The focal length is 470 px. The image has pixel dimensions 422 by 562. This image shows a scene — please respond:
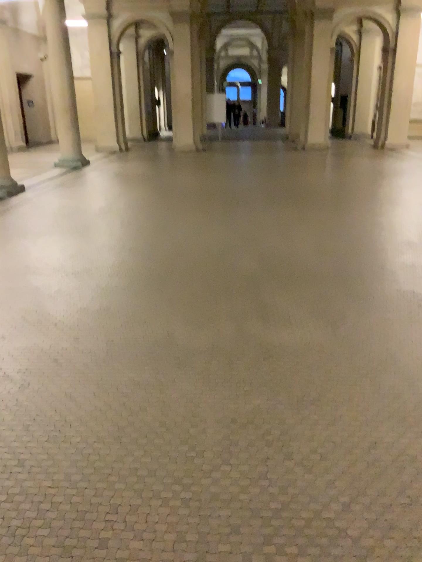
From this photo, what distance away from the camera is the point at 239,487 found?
1881 millimetres

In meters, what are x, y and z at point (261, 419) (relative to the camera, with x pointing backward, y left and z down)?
(-2.28, -0.25, 0.71)

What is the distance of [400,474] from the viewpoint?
194 centimetres

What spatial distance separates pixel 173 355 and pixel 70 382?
62 centimetres

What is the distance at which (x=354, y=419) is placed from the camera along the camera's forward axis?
7.43ft

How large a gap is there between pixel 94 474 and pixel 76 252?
3199mm

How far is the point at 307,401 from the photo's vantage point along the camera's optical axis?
2.40 metres

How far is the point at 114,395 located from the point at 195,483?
766 mm

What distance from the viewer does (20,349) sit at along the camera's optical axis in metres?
2.96

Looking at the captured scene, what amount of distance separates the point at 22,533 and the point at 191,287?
241cm

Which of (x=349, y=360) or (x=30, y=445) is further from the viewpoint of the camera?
(x=349, y=360)

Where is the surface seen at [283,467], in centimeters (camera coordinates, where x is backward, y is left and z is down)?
(-198, -31, 82)

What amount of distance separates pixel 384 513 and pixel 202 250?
3.36 m

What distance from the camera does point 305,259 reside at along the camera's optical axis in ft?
14.8

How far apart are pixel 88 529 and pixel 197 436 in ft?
2.06

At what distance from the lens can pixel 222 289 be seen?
12.6 ft

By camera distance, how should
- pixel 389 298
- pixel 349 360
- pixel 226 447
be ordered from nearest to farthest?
pixel 226 447, pixel 349 360, pixel 389 298

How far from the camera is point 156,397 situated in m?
2.46

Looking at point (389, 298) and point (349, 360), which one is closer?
point (349, 360)

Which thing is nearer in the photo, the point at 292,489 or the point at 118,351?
the point at 292,489

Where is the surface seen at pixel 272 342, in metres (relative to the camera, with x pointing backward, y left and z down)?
(-2.99, -0.40, 0.43)

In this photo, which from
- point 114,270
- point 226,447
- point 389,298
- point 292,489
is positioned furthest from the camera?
point 114,270

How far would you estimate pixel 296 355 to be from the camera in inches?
111
